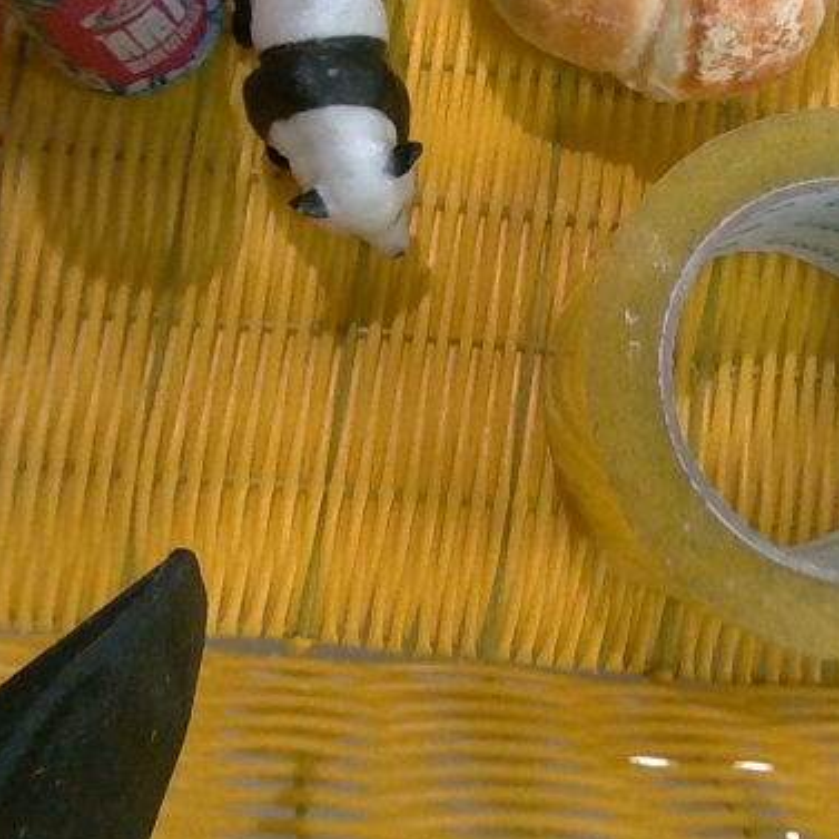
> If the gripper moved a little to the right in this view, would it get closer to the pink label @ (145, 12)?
No
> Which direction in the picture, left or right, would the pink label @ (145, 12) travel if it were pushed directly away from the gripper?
Left
